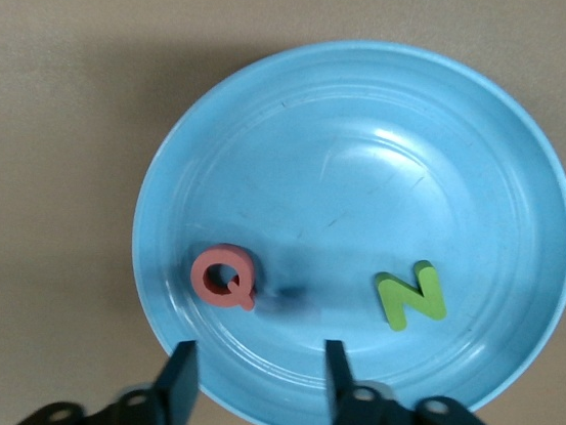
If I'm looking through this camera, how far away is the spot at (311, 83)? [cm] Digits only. 16.5
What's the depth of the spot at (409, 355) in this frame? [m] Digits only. 0.206
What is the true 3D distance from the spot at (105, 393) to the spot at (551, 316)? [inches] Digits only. 9.7
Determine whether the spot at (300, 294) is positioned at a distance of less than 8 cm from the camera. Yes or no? no
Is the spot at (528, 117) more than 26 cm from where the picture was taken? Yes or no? no
